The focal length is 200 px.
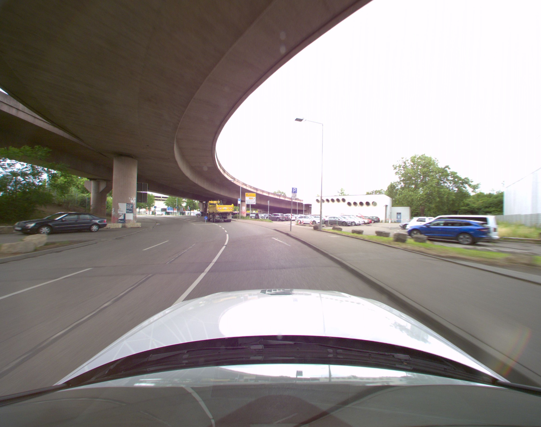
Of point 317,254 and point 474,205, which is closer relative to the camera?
point 317,254

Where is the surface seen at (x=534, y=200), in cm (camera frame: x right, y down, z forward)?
(3631, -157, 2826)

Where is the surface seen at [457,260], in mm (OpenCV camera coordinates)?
(5134, 1329, 5680)

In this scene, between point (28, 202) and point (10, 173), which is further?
point (28, 202)

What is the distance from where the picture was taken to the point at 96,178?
1310 inches

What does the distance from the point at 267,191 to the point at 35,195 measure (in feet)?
149

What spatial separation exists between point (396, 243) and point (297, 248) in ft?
13.4

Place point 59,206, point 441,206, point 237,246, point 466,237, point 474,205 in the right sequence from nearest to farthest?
point 237,246, point 466,237, point 59,206, point 441,206, point 474,205

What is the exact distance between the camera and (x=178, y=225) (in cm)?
2487

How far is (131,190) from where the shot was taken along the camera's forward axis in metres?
20.8

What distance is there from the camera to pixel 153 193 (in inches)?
1929

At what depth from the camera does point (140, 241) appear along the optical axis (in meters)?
11.9

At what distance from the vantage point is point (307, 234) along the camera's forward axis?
1282 cm

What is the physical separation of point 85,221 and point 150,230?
5.19 meters

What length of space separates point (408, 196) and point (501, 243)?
41.7 metres

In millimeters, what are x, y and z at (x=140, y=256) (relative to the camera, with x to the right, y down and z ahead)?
(-5006, 1629, 7557)

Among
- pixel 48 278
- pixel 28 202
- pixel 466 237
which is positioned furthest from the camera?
pixel 28 202

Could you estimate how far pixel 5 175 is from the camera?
15151 millimetres

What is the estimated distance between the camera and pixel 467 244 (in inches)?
508

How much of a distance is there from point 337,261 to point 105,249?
1038cm

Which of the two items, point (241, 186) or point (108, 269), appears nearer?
point (108, 269)

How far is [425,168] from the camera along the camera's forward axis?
49.4m

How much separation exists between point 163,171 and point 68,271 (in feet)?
77.6
